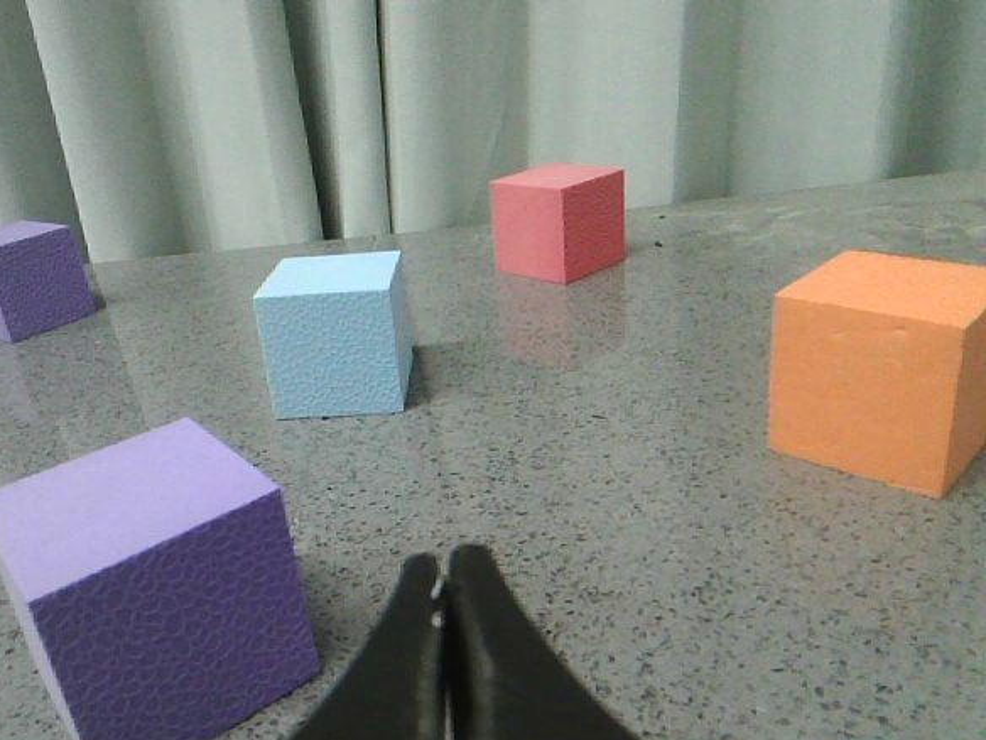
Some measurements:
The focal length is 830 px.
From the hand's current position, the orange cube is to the right.
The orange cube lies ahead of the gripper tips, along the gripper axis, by 16.1 cm.
